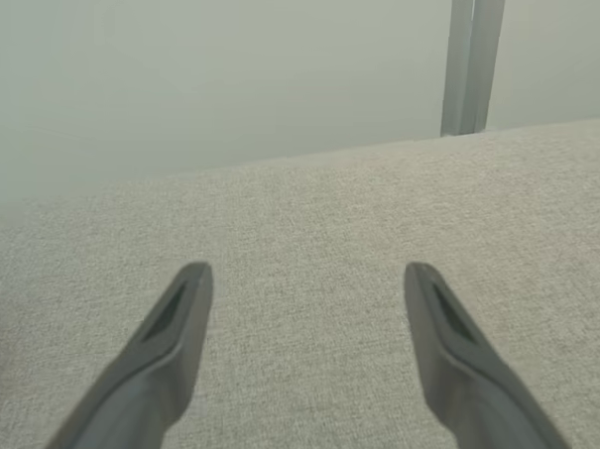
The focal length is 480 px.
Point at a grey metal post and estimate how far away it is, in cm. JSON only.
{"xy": [474, 19], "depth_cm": 63.8}
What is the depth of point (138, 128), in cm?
65.8
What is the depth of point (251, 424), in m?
0.18
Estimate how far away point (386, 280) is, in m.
0.24
